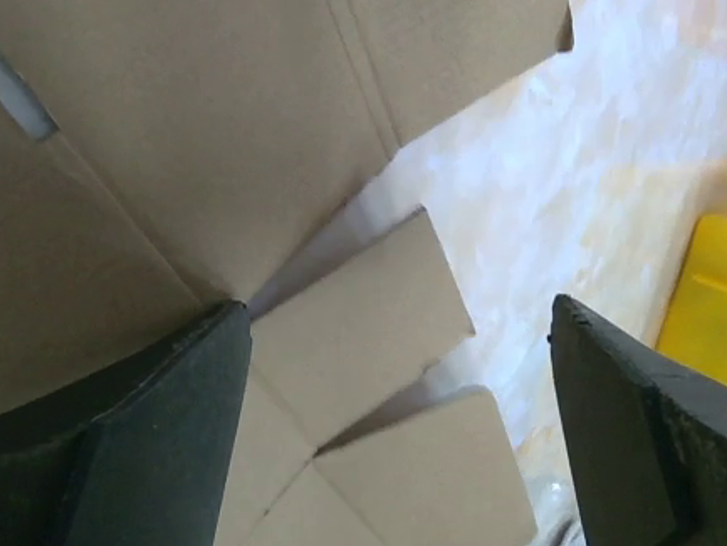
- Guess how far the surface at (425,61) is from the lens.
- That's 169 millimeters.
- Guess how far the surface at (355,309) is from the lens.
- That's 187 millimeters.
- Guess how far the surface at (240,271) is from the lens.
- That's 152 millimeters.
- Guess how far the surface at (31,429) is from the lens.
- That's 80 millimeters.
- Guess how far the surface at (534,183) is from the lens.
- That's 235 millimeters.
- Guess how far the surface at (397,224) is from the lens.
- That's 187 millimeters.
